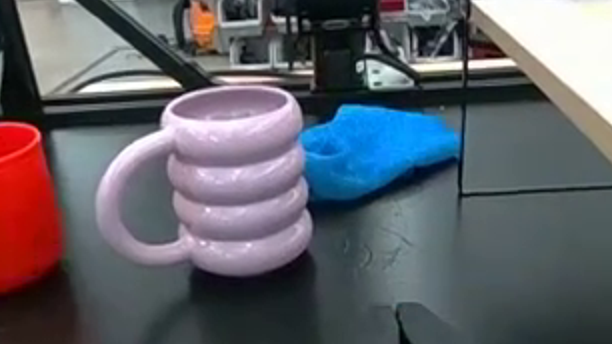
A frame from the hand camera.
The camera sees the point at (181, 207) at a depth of 0.40m.
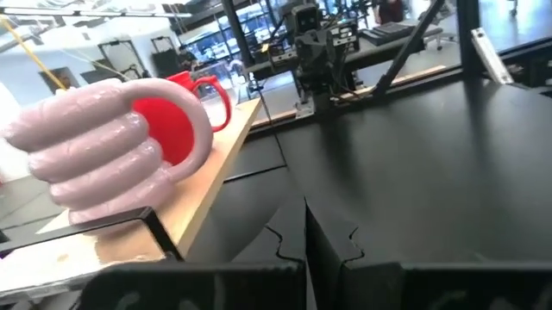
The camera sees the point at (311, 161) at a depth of 0.56m.
